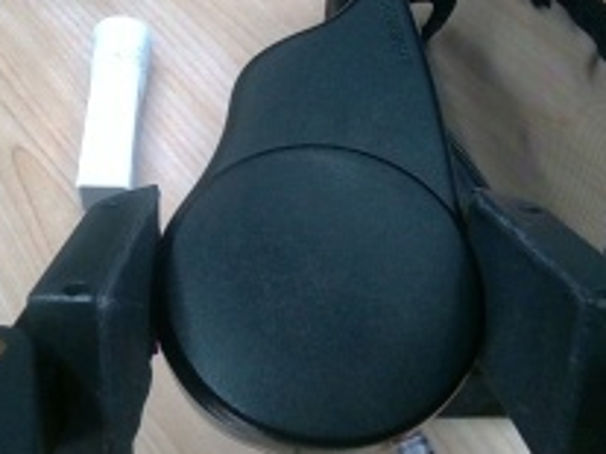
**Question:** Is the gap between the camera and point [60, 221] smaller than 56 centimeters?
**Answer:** Yes

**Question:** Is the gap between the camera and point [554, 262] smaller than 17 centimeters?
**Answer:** Yes

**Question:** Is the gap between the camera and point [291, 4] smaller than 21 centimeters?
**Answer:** No

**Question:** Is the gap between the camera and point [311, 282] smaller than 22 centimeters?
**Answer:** Yes

